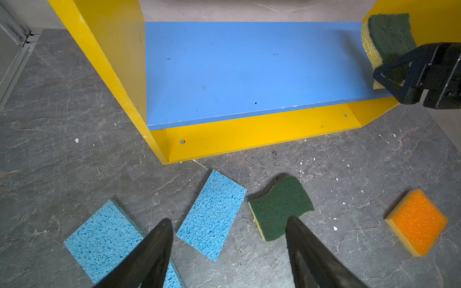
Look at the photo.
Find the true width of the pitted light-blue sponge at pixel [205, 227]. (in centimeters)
7.4 centimeters
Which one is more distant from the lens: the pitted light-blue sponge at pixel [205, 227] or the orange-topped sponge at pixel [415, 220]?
the orange-topped sponge
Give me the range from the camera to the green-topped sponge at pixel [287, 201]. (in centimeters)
30.1 centimeters
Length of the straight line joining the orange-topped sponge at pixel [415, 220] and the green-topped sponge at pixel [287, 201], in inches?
10.8 inches
